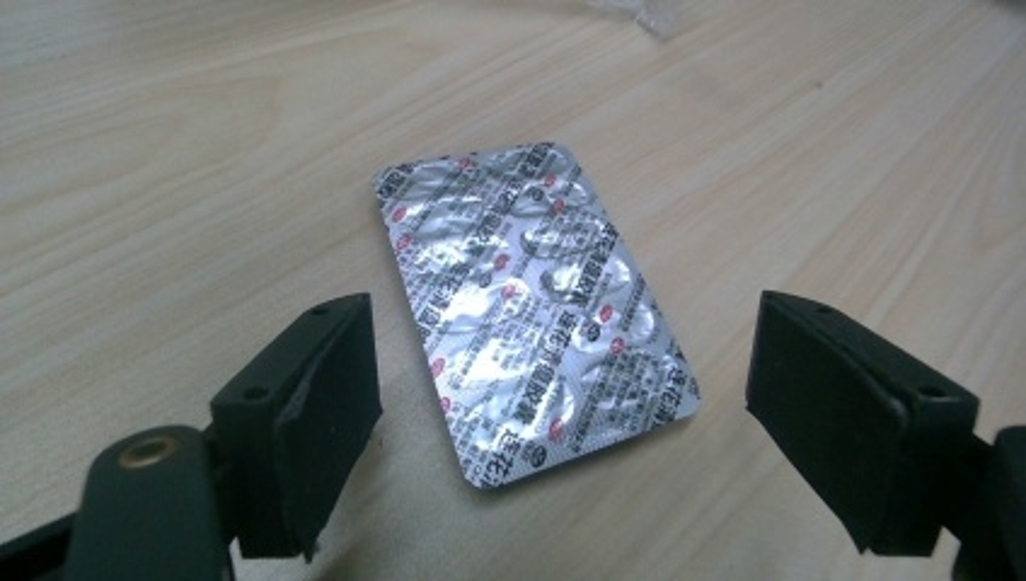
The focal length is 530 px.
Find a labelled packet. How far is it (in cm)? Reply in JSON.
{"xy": [560, 369], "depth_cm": 11.4}
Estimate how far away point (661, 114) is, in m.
0.181
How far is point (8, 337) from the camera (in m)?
0.109
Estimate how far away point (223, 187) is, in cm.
13.7
